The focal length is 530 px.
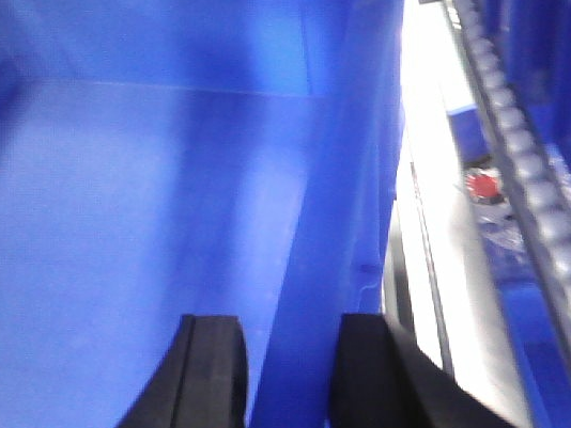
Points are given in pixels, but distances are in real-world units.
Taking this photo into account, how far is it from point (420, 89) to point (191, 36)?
0.31 meters

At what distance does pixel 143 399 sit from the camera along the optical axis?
0.08 meters

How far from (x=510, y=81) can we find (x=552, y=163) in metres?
0.12

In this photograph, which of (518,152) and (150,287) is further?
(518,152)

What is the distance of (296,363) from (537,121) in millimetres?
460

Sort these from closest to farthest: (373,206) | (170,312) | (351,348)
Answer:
(351,348) < (373,206) < (170,312)

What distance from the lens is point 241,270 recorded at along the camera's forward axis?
30.1 centimetres

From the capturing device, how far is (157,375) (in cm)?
9.1

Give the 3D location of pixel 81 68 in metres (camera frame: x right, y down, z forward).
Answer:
(-0.149, -0.107, 0.384)

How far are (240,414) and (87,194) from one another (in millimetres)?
288

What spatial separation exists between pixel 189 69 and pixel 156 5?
0.153 ft

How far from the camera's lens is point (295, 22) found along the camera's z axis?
0.31 meters

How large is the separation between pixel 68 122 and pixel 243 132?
0.13 meters

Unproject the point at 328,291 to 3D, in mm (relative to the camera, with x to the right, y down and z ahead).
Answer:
(9, 17, 113)

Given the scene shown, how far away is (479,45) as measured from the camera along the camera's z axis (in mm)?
618

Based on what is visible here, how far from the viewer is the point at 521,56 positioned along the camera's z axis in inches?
19.70

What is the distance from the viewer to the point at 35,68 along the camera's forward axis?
1.280 ft

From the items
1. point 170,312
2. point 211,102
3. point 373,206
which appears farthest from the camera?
point 211,102

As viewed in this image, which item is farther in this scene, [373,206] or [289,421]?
[373,206]

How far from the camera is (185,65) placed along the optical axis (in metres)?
0.36

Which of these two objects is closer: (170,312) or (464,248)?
(170,312)

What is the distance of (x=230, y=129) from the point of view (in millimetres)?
356

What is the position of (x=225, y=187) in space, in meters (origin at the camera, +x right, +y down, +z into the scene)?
(-0.039, -0.017, 0.335)
